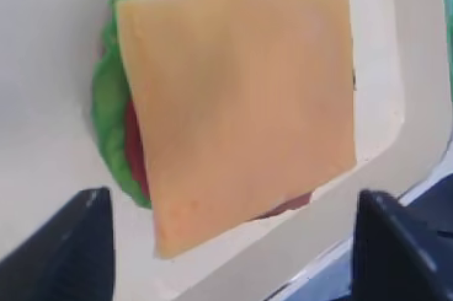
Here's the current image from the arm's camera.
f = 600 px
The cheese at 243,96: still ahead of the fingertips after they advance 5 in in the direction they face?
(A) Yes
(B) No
B
